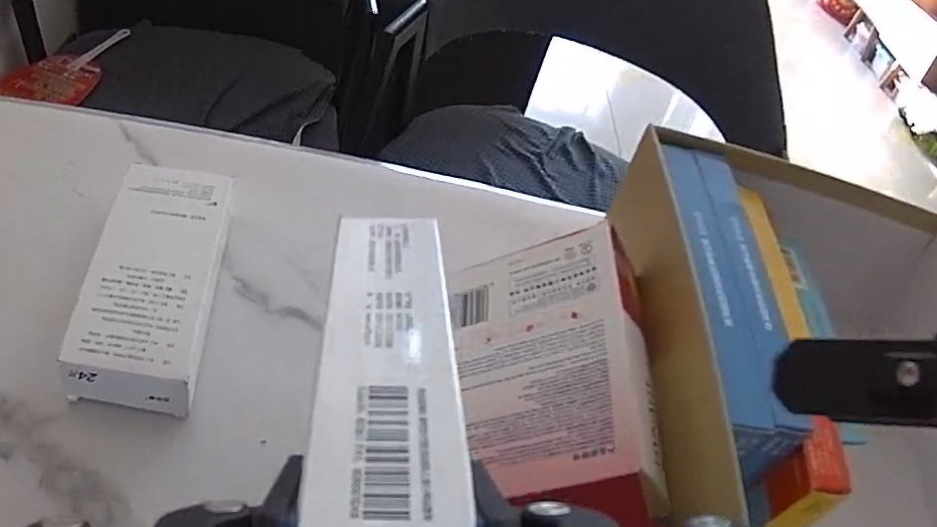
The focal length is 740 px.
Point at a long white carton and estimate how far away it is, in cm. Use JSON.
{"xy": [384, 493], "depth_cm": 11.8}
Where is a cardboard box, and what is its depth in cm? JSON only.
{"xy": [556, 385], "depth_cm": 29.3}
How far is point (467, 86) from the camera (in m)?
1.08
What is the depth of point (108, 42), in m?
1.02
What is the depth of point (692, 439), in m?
0.27
